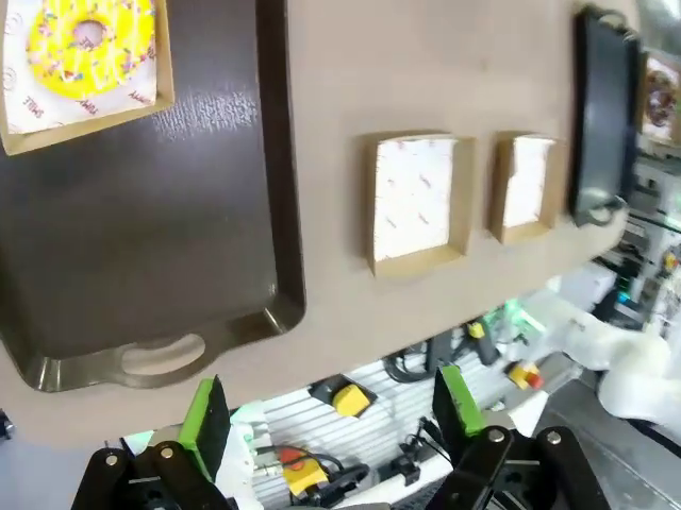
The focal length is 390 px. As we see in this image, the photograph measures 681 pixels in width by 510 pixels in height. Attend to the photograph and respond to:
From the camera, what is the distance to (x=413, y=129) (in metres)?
0.377

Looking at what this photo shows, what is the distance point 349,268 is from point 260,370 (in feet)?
0.482

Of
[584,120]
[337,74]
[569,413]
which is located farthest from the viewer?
[569,413]

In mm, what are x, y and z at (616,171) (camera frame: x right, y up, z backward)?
(568, 182, -632)

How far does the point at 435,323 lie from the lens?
508mm

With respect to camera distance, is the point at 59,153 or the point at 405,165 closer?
the point at 59,153

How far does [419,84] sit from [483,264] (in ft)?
0.873

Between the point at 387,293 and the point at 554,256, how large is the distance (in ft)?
1.199

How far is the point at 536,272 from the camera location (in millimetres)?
594

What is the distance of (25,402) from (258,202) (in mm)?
322

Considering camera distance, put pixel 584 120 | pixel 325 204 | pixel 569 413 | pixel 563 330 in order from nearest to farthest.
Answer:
1. pixel 325 204
2. pixel 584 120
3. pixel 563 330
4. pixel 569 413

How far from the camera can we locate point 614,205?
0.651 m

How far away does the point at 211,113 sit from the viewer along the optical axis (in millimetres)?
279

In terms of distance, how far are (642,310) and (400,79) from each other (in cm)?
241.7

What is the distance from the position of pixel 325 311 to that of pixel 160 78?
0.281m

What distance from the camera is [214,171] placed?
0.298m

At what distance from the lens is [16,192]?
222mm

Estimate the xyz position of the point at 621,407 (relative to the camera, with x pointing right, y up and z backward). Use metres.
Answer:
(0.625, -0.327, -0.646)

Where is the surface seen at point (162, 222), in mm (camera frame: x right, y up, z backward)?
(-146, 31, -293)

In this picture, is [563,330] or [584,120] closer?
[584,120]

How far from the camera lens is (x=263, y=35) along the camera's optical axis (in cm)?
26.8

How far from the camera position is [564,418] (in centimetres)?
320.9

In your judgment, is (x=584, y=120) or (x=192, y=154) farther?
(x=584, y=120)
